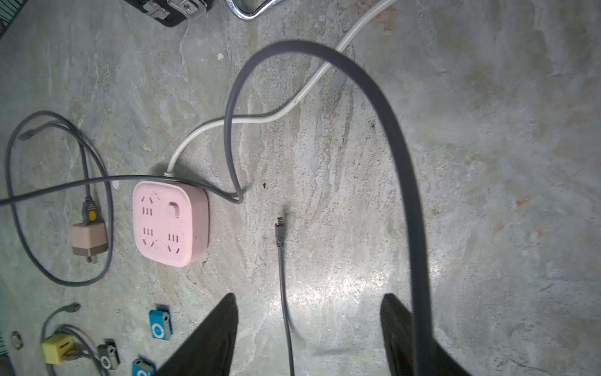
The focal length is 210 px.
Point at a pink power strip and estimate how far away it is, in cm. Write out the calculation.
Location: (171, 223)
Edge pixels: (171, 183), (171, 265)
Size in the image = 265 - 183 = 82 px
Physical size ≈ 9.8 cm
Distance = focal length × physical size / size in the image = 210 × 9.8 / 82 = 25.1 cm
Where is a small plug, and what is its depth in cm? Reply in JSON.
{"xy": [279, 228], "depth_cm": 24.9}
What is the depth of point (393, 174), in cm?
21.0
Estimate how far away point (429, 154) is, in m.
0.199
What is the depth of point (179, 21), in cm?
25.2
